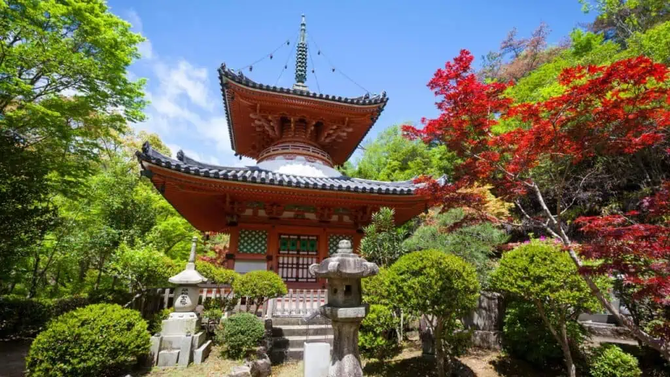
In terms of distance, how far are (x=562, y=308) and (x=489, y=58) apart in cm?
3637

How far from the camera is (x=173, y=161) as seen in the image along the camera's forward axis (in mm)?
7355

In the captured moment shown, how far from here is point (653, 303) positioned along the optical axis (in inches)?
271

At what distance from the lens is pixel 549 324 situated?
20.1ft

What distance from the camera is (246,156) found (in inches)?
575

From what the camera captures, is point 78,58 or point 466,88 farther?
point 78,58

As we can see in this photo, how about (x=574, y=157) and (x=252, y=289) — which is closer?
(x=574, y=157)

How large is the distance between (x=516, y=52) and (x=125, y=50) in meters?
39.1

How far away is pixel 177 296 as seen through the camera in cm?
660

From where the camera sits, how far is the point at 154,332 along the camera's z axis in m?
7.03

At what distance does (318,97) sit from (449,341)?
781 cm

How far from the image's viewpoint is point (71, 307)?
11734 millimetres

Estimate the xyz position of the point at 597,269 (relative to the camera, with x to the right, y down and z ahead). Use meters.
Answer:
(3.77, 1.17, 4.27)

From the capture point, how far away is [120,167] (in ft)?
46.8

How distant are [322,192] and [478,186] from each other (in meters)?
3.90

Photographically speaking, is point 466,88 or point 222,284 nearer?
point 466,88

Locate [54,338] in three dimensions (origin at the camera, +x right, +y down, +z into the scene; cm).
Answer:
(-429, 230, 453)

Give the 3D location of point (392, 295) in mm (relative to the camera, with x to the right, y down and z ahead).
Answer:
(1127, 2081, 5762)

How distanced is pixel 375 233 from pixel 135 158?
20073 mm

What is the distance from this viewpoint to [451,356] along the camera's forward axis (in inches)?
258

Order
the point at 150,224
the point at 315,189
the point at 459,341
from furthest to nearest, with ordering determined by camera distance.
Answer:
the point at 150,224 → the point at 315,189 → the point at 459,341

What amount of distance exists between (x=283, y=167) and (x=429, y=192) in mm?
5472

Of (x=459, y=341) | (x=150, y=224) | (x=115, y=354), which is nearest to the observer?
(x=115, y=354)
